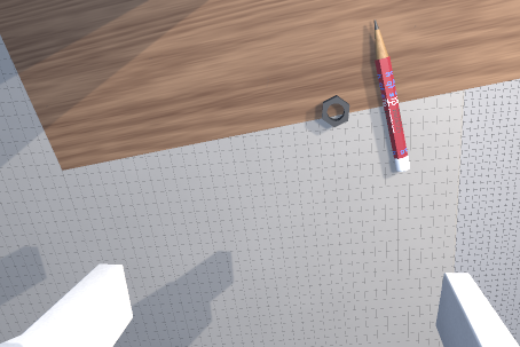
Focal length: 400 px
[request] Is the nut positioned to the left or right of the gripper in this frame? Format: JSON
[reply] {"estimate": "right"}
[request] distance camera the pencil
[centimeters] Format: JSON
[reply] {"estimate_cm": 29}
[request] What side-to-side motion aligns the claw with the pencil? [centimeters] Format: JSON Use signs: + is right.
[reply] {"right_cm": 6}
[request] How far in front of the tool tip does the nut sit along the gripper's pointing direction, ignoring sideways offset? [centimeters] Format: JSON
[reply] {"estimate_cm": 18}
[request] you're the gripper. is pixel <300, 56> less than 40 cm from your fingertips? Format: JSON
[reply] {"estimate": true}
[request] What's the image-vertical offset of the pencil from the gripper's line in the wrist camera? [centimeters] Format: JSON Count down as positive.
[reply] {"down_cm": -4}
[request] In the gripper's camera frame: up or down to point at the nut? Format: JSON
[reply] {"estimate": "up"}
